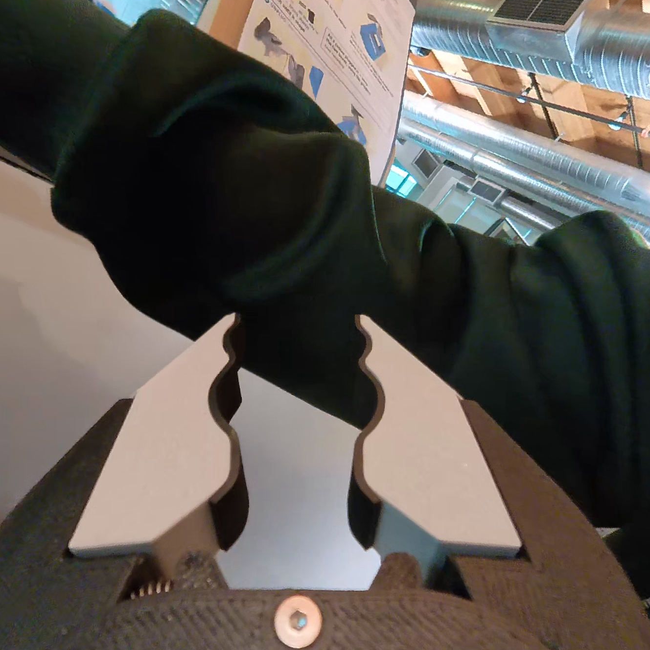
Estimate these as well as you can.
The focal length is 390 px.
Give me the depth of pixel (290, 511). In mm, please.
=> 271 millimetres
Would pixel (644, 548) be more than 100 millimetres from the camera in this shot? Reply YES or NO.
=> YES
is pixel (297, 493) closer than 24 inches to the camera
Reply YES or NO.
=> YES
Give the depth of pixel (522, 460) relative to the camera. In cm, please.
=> 7.8 centimetres
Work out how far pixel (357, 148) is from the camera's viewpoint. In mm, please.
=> 171 millimetres
